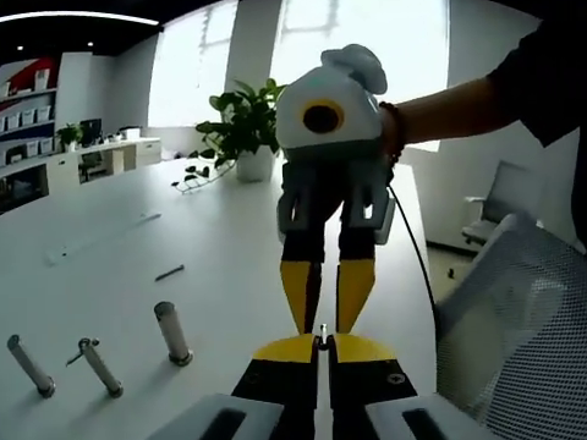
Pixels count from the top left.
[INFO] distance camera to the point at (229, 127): 785 mm.
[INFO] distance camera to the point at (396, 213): 684 mm.
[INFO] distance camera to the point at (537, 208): 1413 mm.
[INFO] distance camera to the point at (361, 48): 152 mm.
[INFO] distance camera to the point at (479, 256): 272 mm.
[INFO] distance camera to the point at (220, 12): 2671 mm.
